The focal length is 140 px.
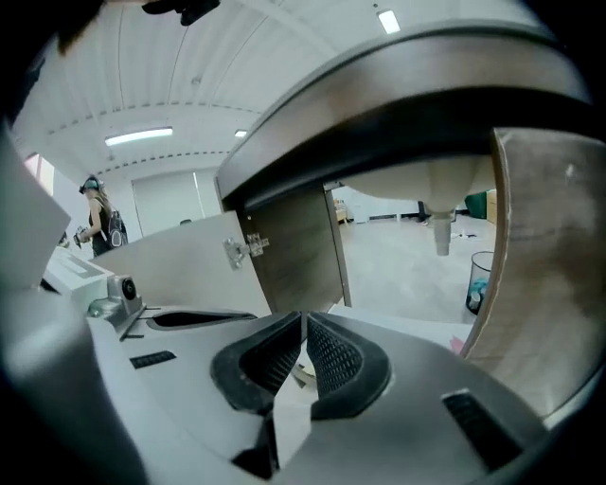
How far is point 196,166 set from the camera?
3.140 m

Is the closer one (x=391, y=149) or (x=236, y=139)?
(x=391, y=149)

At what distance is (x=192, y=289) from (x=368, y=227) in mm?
2930

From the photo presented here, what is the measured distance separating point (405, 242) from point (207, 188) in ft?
15.681

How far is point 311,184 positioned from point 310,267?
0.356m

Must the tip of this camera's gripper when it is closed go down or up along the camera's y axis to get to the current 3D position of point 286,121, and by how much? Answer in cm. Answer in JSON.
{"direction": "up", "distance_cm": 17.8}

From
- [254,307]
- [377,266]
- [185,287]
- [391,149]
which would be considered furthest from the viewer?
[377,266]

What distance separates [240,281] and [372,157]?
290mm

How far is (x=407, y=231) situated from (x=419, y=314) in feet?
5.565

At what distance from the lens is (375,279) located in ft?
3.391

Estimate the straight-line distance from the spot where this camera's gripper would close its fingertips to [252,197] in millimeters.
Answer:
190

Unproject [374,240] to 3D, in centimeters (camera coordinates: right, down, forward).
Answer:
(101.2, -3.5, 193.7)

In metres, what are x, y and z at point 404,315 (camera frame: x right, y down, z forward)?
(0.548, 0.400, 0.635)

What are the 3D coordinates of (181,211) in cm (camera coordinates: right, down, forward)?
(-328.4, -82.6, 309.8)

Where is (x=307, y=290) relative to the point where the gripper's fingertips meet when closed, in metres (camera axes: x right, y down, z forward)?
(0.017, 0.106, 0.354)

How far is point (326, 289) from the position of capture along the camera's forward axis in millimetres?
546

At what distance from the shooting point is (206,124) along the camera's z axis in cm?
212.3

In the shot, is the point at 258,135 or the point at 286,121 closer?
the point at 286,121

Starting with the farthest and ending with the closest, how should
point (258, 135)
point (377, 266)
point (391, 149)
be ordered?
point (377, 266)
point (258, 135)
point (391, 149)

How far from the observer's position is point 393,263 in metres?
1.179

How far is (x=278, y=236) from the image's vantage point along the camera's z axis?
379 mm

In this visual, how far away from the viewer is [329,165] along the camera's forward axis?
126mm

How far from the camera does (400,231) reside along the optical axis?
2001 mm

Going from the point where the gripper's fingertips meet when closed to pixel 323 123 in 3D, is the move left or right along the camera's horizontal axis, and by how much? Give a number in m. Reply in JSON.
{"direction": "right", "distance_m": 0.024}

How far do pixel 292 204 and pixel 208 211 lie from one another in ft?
14.032

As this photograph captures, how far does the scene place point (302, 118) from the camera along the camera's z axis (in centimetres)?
11.1

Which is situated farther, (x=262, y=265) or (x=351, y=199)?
(x=351, y=199)
